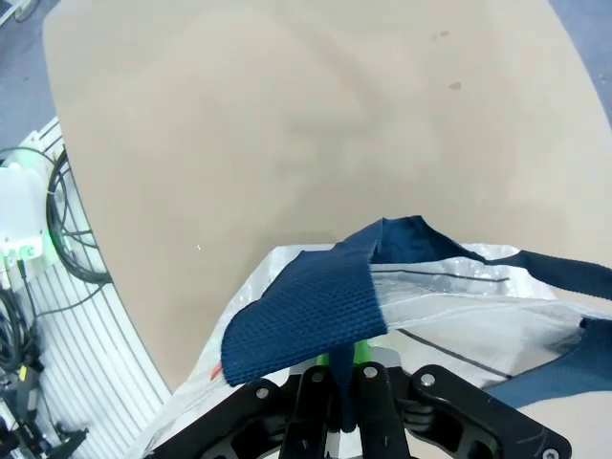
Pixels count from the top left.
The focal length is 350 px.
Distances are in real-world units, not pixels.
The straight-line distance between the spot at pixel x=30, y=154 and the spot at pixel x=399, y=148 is 61 cm.
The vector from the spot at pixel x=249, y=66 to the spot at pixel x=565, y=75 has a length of 35 cm.
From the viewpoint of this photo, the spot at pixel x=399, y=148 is 31 cm away.
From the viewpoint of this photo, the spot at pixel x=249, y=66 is 31 cm away.
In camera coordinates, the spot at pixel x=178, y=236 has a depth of 33 cm.
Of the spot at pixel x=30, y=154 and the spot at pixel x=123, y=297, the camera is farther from the spot at pixel x=30, y=154.
